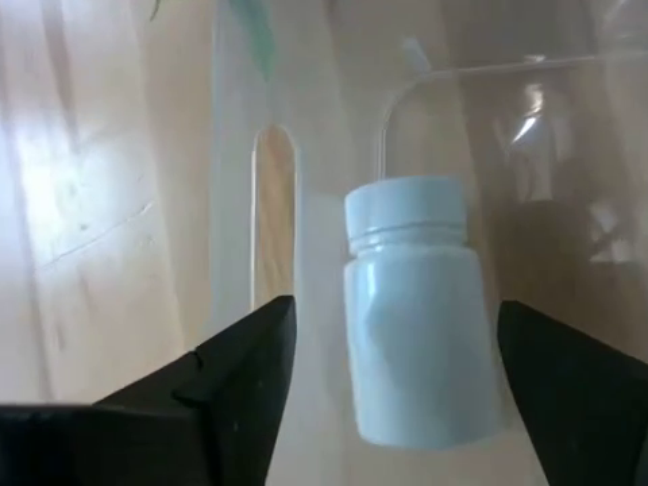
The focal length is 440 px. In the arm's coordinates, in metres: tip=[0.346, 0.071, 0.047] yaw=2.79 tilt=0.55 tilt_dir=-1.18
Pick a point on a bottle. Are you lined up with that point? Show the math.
Bottle: pixel (425, 369)
Spot straight below the gripper: (410, 320)
Error right in the image ≈ 0.004 m
Error up in the image ≈ -0.013 m
Image right, in the arm's axes = (cos(yaw), sin(yaw)) = (cos(2.79), sin(2.79)) = (-0.939, 0.344)
Image up, in the arm's axes = (-sin(yaw), cos(yaw)) = (-0.344, -0.939)
Move = error right * image right + error up * image up = 0.004 * (-0.939, 0.344) + (-0.013) * (-0.344, -0.939) = (0.001, 0.014) m
Target = tip + move = (0.346, 0.071) + (0.001, 0.014) = (0.347, 0.085) m
Distance to move = sqrt(0.001^2 + 0.014^2) = 0.014 m
Lined up (within 0.02 m)? 0.014 < 0.02, so yes
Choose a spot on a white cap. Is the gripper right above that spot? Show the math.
White cap: pixel (393, 203)
Spot straight below the gripper: (410, 320)
Error right in the image ≈ -0.005 m
Error up in the image ≈ 0.031 m
Image right, in the arm's axes = (cos(yaw), sin(yaw)) = (cos(2.79), sin(2.79)) = (-0.939, 0.344)
Image up, in the arm's axes = (-sin(yaw), cos(yaw)) = (-0.344, -0.939)
Move = error right * image right + error up * image up = -0.005 * (-0.939, 0.344) + 0.031 * (-0.344, -0.939) = (-0.006, -0.031) m
Target = tip + move = (0.346, 0.071) + (-0.006, -0.031) = (0.340, 0.040) m
Distance to move = sqrt((-0.006)^2 + (-0.031)^2) = 0.032 m
Lined up (within 0.02 m)? 0.032 >= 0.02, so no
